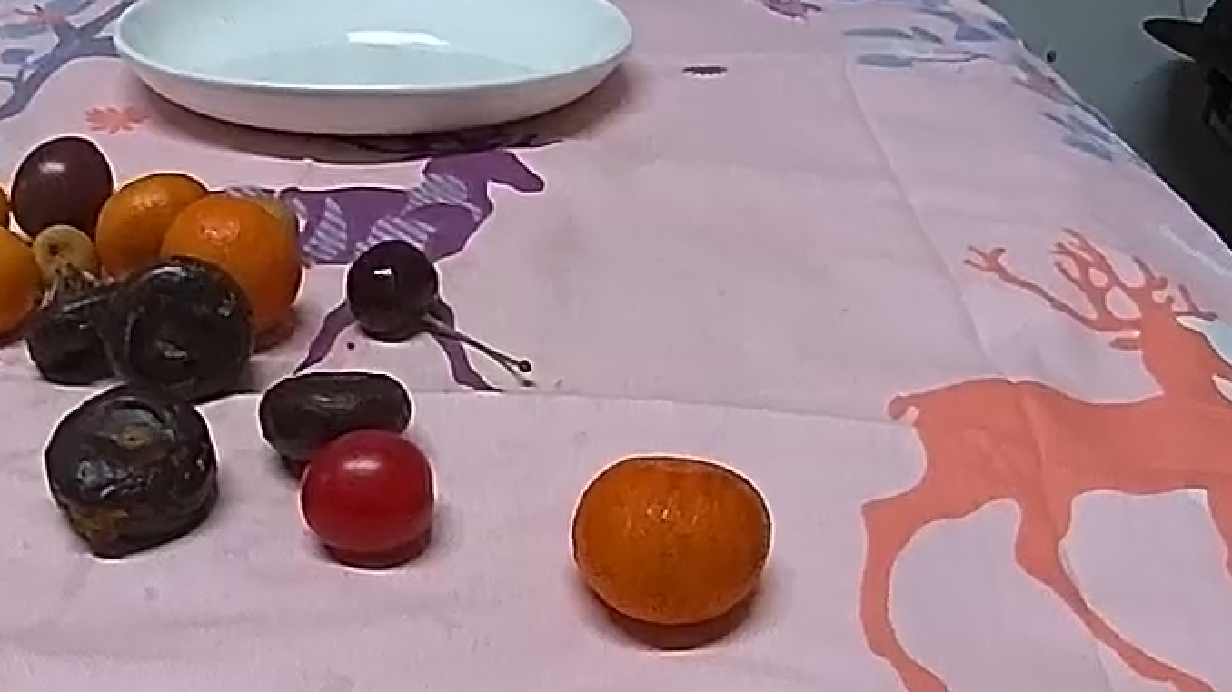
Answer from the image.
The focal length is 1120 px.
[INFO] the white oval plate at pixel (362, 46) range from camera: 55.8 cm
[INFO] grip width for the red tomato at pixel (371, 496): 3.1 cm
